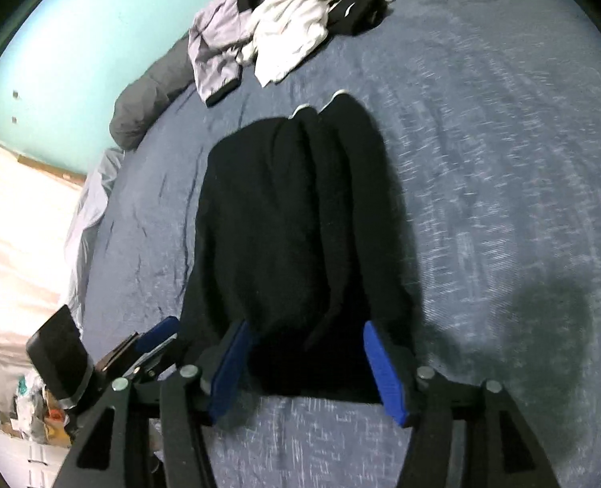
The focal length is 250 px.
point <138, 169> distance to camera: 0.724 m.
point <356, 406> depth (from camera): 0.137 m.
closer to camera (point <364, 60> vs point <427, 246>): Point <427, 246>.
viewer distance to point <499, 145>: 0.129 m.
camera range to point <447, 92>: 0.168 m.
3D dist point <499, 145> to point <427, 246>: 0.105 m.
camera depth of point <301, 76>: 0.317 m.
